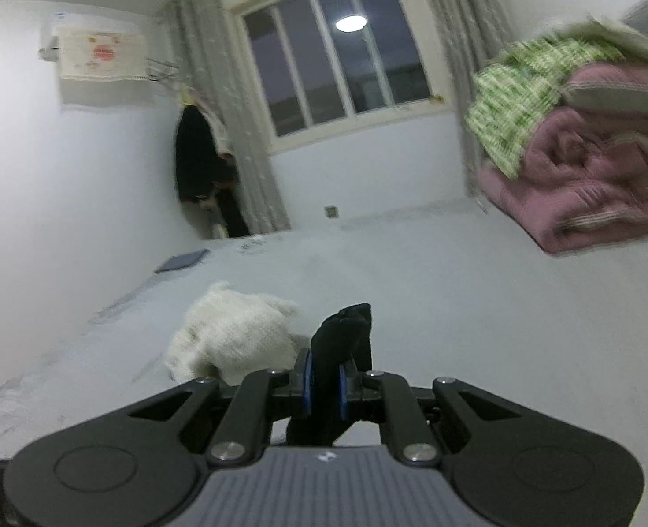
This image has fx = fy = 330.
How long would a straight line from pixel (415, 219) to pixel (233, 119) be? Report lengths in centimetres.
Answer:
183.1 centimetres.
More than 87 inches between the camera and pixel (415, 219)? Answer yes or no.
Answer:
No.
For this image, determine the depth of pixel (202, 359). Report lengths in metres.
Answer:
0.443 metres.
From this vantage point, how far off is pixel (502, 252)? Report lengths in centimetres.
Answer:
66.4 centimetres.
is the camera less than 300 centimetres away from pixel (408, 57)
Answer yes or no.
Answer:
Yes.
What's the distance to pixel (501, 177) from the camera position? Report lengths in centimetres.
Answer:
83.9 centimetres.
